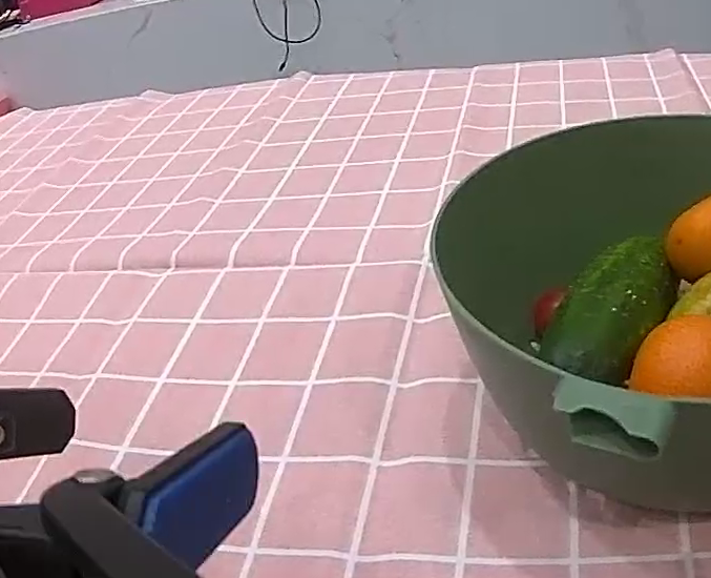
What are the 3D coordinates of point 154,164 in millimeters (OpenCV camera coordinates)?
(-161, -95, 604)

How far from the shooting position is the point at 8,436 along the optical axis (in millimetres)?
193

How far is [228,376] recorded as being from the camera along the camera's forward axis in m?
0.361

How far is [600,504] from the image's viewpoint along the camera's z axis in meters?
0.257

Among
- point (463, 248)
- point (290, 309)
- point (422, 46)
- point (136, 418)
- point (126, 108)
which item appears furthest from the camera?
point (422, 46)

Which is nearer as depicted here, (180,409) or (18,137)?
(180,409)

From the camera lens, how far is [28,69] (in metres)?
1.969

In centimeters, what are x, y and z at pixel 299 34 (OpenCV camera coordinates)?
(-14.4, -59.3, 178.3)

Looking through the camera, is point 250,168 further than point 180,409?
Yes

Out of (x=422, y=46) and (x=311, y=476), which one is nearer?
(x=311, y=476)

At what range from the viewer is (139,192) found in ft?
1.846

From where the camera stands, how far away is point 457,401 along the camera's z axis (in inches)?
12.46

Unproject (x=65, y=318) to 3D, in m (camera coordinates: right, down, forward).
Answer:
(-0.167, 0.018, 0.428)

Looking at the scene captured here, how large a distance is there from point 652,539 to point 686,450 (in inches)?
2.38

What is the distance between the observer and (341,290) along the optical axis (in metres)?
0.399

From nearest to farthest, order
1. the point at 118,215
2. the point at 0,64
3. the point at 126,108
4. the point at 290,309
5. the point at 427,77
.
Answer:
the point at 290,309, the point at 118,215, the point at 427,77, the point at 126,108, the point at 0,64

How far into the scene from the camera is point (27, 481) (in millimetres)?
319

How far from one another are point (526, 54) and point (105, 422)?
156.9 centimetres

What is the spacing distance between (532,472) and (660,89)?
0.400 meters

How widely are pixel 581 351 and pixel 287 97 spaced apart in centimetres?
49.8

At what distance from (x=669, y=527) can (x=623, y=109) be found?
0.375 meters

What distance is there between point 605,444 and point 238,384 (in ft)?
0.669

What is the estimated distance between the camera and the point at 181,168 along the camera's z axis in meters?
0.585
